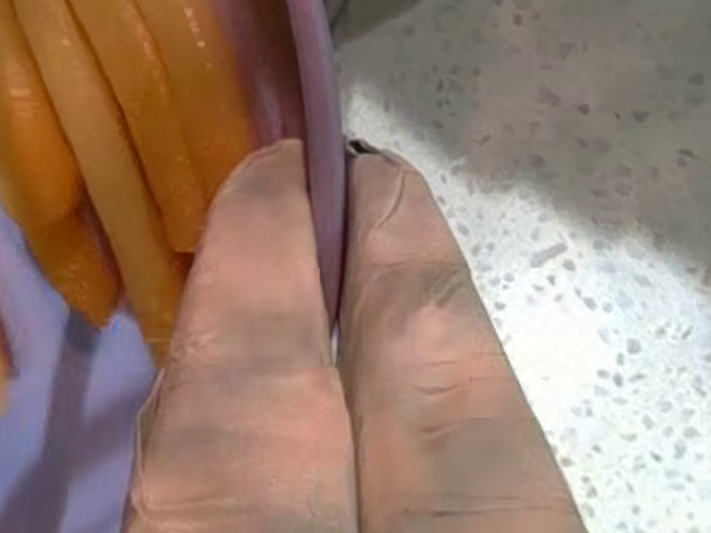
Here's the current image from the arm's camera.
Measured in 3D, the distance from the point at <262, 30> to the point at <465, 86> is 11.2 cm.
In the depth comparison of the point at <632, 504> and the point at <326, 144>, the closer one is the point at <326, 144>.
distance from the point at <326, 144> to the point at <632, 504> is roughly 18.0 cm
Between the point at <465, 86> and the point at <262, 30>, the object deeper in the scene is the point at <465, 86>.
